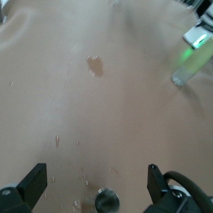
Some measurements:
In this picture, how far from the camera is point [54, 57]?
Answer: 61.5 cm or so.
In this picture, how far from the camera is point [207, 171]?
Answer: 57.7 cm or so.
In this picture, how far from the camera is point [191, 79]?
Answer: 86.9 cm or so.
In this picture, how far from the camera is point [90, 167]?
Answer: 44.6 cm or so.
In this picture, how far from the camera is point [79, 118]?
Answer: 51.5 cm or so.
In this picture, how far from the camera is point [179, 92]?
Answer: 76.6 cm or so.
